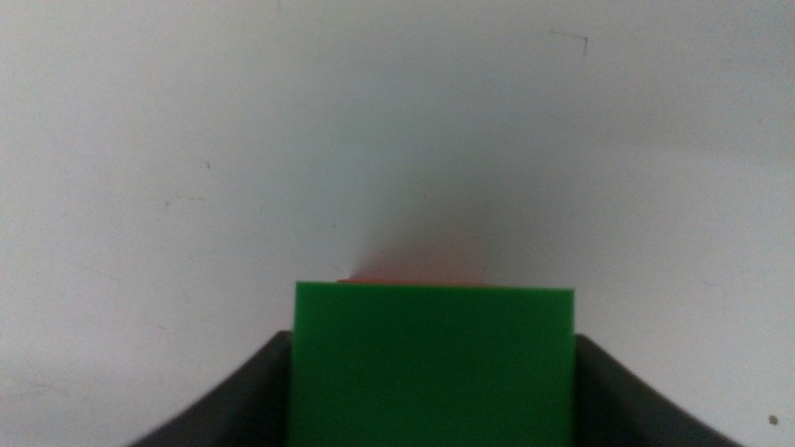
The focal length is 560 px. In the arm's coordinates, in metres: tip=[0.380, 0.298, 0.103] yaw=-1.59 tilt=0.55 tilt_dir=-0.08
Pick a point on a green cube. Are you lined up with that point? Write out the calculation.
Green cube: pixel (434, 360)
Spot straight below the gripper: (423, 377)
Offset right in the image ≈ 0.000 m
Offset up in the image ≈ 0.005 m
Image right, in the arm's axes = (cos(yaw), sin(yaw)) = (cos(-1.59), sin(-1.59)) = (-0.019, -1.000)
Image up, in the arm's axes = (-sin(yaw), cos(yaw)) = (1.000, -0.019)
Move = offset right × image right + offset up × image up = 0.000 × (-0.019, -1.000) + 0.005 × (1.000, -0.019) = (0.005, 0.000) m
Target = tip + move = (0.380, 0.298) + (0.005, 0.000) = (0.385, 0.298) m
Distance to move = √(0.005² + 0.000²) = 0.005 m
Lined up (within 0.02 m)? 0.005 < 0.02, so yes
